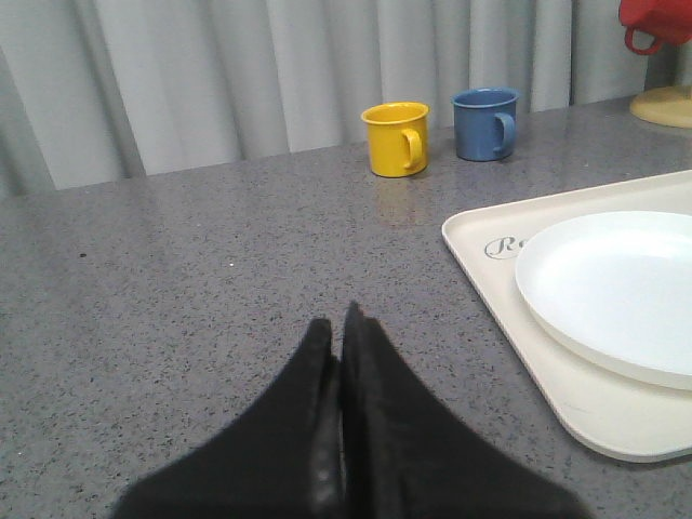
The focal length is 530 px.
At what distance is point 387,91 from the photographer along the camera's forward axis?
709 millimetres

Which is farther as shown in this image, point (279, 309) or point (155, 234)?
point (155, 234)

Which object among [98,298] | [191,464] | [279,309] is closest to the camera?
[191,464]

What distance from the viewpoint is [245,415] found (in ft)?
0.256

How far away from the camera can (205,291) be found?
0.447m

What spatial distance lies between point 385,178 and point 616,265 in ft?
0.919

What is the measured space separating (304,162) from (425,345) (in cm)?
39.9

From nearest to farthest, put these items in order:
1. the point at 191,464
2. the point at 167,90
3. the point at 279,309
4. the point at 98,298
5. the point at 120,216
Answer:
the point at 191,464, the point at 279,309, the point at 98,298, the point at 120,216, the point at 167,90

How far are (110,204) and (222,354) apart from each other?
36.3 cm

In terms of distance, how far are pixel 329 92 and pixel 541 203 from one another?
0.336 meters

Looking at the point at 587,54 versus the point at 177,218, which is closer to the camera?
the point at 177,218

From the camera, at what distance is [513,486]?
2.38 inches

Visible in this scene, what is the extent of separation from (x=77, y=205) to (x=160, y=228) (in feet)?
0.537

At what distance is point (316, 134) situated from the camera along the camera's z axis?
0.729 metres

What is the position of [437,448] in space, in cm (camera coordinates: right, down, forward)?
(1.2, 2.7, 6.9)

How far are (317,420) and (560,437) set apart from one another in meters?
0.244

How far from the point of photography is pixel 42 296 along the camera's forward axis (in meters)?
0.476

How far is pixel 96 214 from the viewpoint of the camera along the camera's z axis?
628 mm

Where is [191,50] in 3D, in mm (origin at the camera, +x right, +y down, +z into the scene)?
(-192, -229, 660)

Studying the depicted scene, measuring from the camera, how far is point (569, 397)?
0.299 metres

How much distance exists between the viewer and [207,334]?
394mm

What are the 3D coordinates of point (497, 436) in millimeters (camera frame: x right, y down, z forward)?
(80, 107, 284)

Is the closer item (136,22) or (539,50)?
(136,22)
